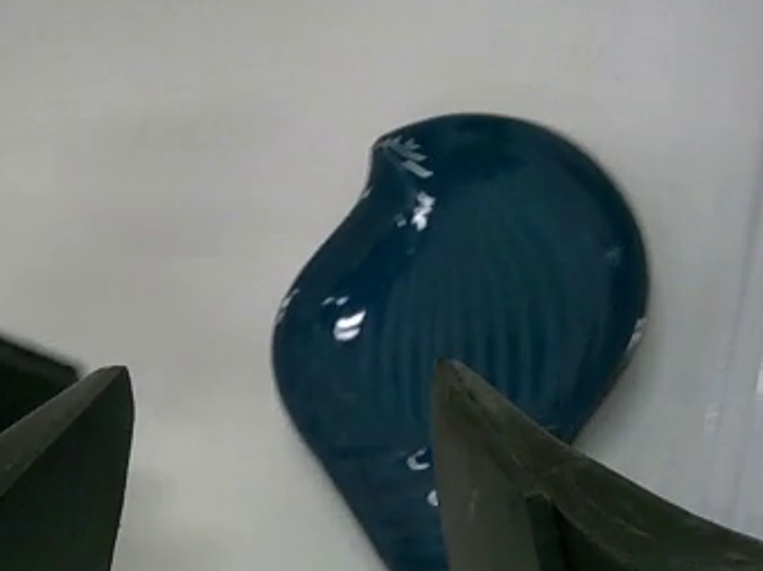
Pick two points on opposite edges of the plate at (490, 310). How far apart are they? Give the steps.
Physical size: about 16.9 cm
Edges: (343, 495), (573, 144)
Apparent size = sqrt((573 - 343)^2 + (495 - 144)^2) = 420 px
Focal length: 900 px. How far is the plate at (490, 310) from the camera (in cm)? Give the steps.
Distance from the camera = focal length * physical size / apparent size = 900 * 16.9 / 420 = 36.2 cm
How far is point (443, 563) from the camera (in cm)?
31.8
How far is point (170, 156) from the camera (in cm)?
54.1
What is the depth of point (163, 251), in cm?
50.7
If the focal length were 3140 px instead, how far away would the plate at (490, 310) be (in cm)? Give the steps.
Distance from the camera = focal length * physical size / apparent size = 3140 * 16.9 / 420 = 126.3 cm
